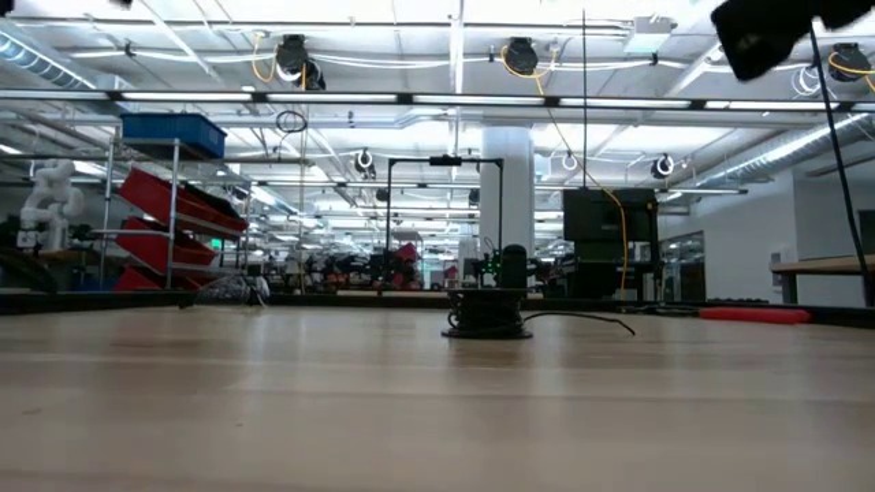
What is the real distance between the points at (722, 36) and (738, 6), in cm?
11.6
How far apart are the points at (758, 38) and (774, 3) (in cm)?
9.8
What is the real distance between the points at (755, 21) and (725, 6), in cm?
2.7
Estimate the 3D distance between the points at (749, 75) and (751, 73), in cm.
0.3
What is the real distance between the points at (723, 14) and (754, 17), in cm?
2.2
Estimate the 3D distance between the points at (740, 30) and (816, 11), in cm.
10.9
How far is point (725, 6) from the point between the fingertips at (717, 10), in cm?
0.5
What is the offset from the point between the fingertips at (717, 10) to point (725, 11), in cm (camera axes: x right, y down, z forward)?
0.3, 0.3, -0.5
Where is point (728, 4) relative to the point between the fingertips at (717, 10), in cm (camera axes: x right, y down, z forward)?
0.4, -0.1, -0.5
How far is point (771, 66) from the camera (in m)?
0.38
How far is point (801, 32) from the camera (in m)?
0.32
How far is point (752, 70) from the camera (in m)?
0.39
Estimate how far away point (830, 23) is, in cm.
33.2
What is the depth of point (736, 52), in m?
0.40
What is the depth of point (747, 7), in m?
0.30
